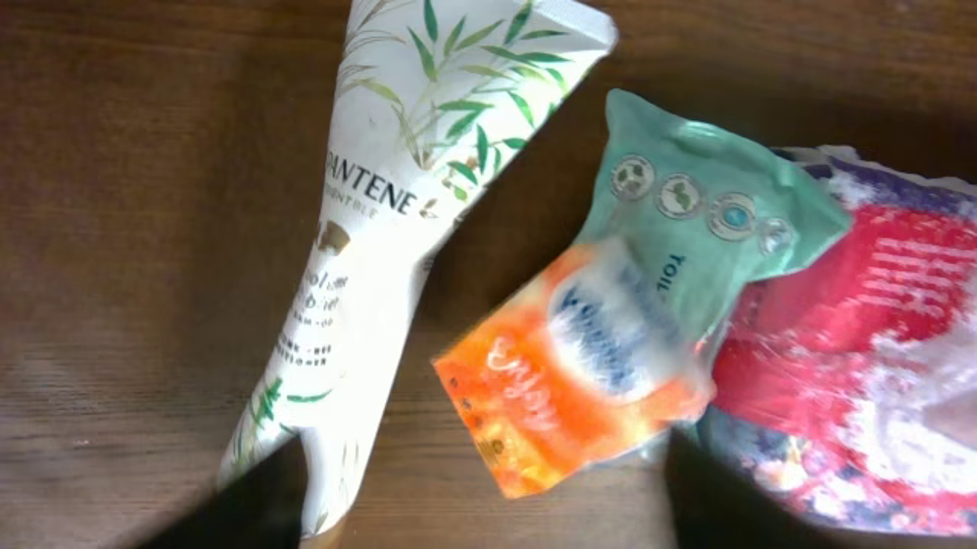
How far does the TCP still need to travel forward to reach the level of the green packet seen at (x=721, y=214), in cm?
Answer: 6.5 centimetres
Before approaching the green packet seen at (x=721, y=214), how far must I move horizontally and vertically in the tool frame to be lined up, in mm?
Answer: right by 67 millimetres, up by 26 millimetres
